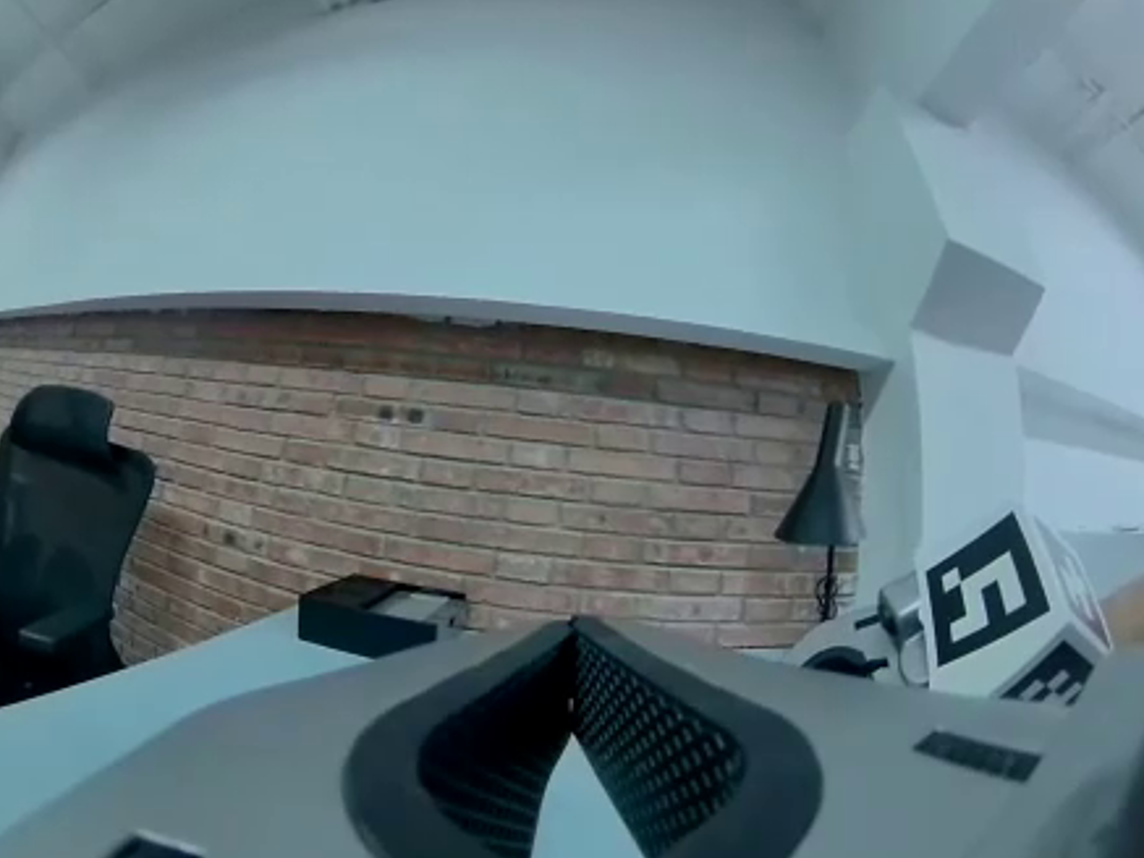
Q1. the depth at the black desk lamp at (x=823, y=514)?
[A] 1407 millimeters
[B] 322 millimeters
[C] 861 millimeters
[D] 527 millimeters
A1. [D]

